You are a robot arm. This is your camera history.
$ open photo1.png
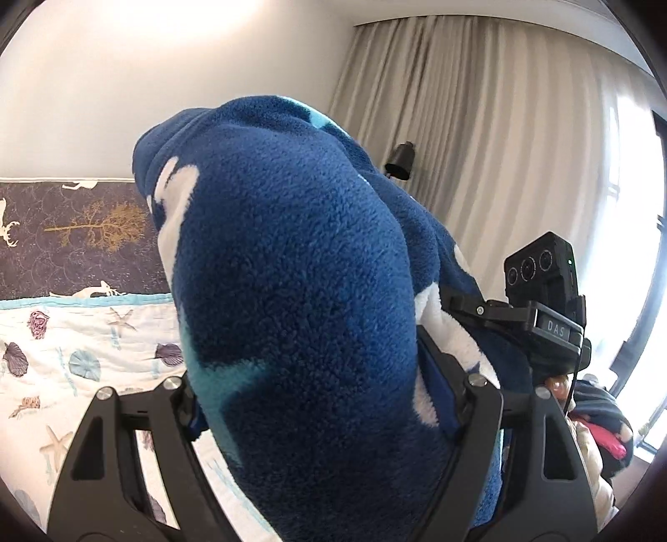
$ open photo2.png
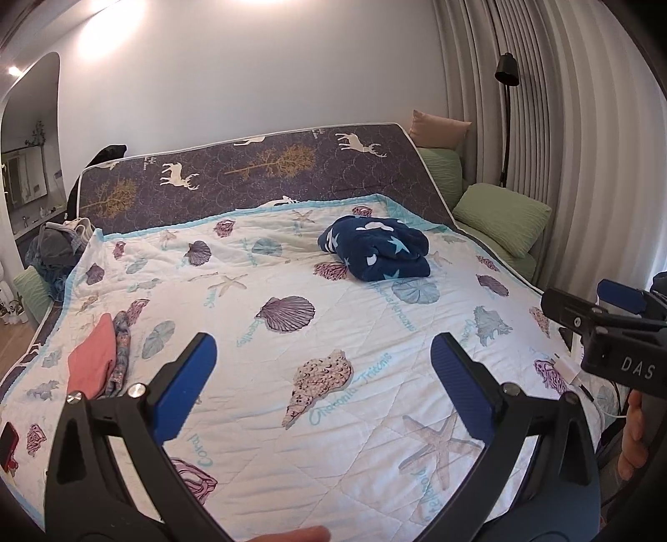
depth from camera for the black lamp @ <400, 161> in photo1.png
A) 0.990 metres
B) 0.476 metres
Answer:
A) 0.990 metres
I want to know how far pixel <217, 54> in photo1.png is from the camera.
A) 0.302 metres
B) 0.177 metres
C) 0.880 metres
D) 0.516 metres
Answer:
C) 0.880 metres
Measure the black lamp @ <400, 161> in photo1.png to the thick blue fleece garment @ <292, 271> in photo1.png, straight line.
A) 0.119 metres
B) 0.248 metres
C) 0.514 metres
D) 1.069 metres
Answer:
D) 1.069 metres
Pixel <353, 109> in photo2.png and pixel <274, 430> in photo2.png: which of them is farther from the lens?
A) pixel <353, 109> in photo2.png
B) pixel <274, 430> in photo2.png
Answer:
A) pixel <353, 109> in photo2.png
